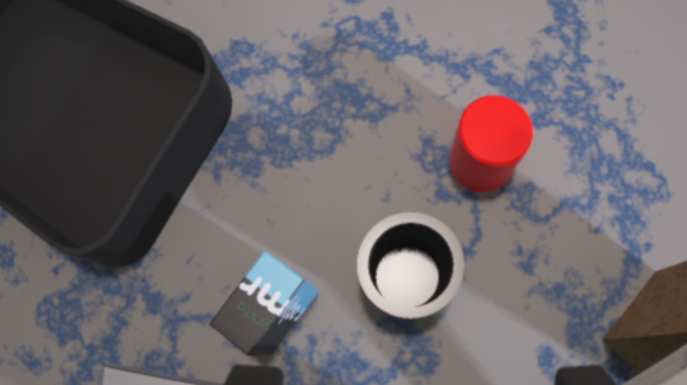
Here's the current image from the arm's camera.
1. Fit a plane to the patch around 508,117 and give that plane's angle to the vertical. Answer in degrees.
90
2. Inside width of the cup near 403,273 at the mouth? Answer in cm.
3.7
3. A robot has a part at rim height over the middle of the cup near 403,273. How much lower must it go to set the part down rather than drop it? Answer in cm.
4.7
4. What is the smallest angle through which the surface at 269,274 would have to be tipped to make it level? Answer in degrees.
0
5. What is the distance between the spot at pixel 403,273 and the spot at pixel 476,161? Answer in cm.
6.9
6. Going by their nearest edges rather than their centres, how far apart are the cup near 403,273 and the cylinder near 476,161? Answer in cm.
3.5
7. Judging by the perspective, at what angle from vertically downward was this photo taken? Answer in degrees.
15
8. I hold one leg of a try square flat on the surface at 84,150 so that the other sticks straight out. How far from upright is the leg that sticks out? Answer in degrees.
0
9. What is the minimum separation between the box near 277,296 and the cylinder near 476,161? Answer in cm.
9.4
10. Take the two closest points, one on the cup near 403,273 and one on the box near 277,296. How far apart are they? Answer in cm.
2.3
